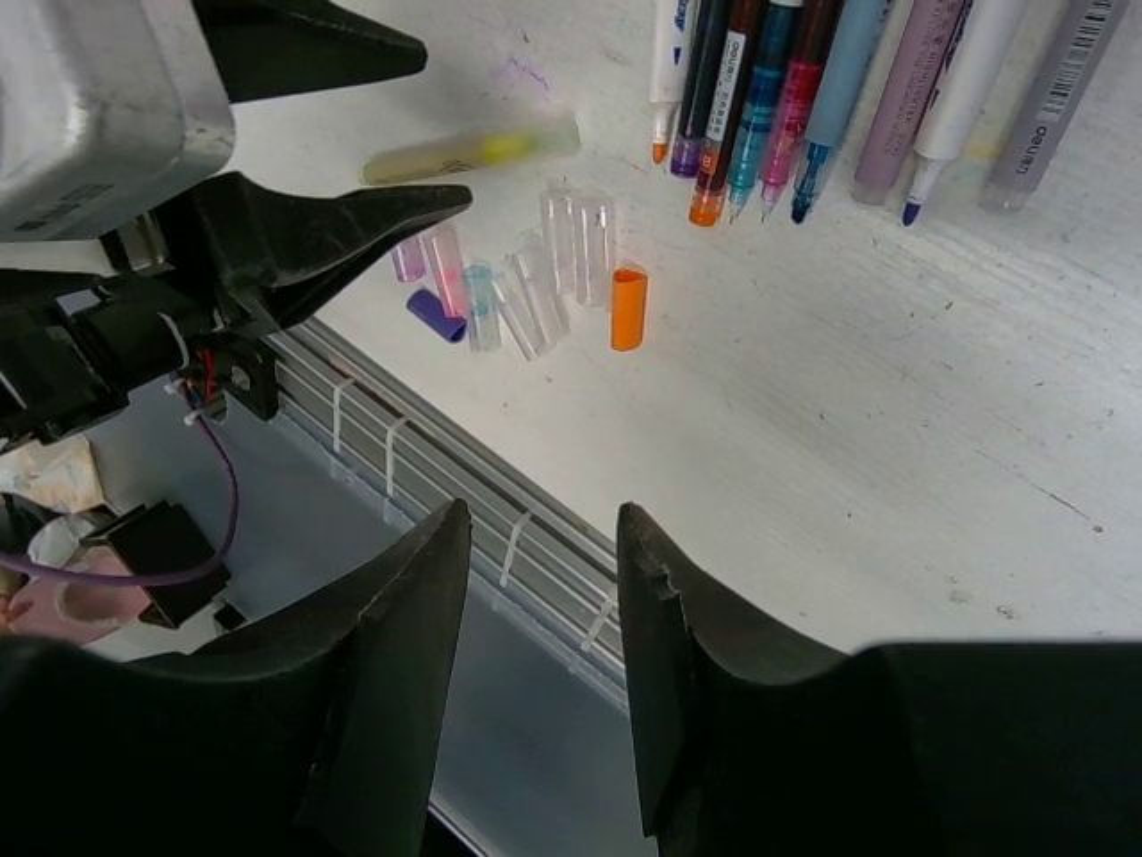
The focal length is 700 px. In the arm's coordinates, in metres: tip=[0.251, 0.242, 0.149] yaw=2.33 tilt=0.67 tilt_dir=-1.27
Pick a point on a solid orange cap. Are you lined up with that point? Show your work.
Solid orange cap: at (632, 284)
Where the gripper would land if it went straight down: (781, 305)
Offset right in the image ≈ -0.055 m
Offset up in the image ≈ -0.004 m
Image right, in the arm's axes = (cos(yaw), sin(yaw)) = (cos(2.33), sin(2.33)) = (-0.688, 0.725)
Image up, in the arm's axes = (-sin(yaw), cos(yaw)) = (-0.725, -0.688)
Move = offset right * image right + offset up * image up = -0.055 * (-0.688, 0.725) + (-0.004) * (-0.725, -0.688) = (0.041, -0.037) m
Target = tip + move = (0.251, 0.242) + (0.041, -0.037) = (0.292, 0.205) m
Length of the move = sqrt(0.041^2 + (-0.037)^2) = 0.055 m
Lined up (within 0.02 m)? 0.055 >= 0.02, so no
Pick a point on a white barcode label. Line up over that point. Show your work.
White barcode label: at (1092, 27)
Where the gripper would land if it went straight down: (781, 305)
Offset right in the image ≈ 0.061 m
Offset up in the image ≈ 0.086 m
Image right, in the arm's axes = (cos(yaw), sin(yaw)) = (cos(2.33), sin(2.33)) = (-0.688, 0.725)
Image up, in the arm's axes = (-sin(yaw), cos(yaw)) = (-0.725, -0.688)
Move = offset right * image right + offset up * image up = 0.061 * (-0.688, 0.725) + 0.086 * (-0.725, -0.688) = (-0.104, -0.015) m
Target = tip + move = (0.251, 0.242) + (-0.104, -0.015) = (0.147, 0.227) m
Length of the move = sqrt((-0.104)^2 + (-0.015)^2) = 0.105 m
Lined up before the move (within 0.02 m)? 0.105 >= 0.02, so no
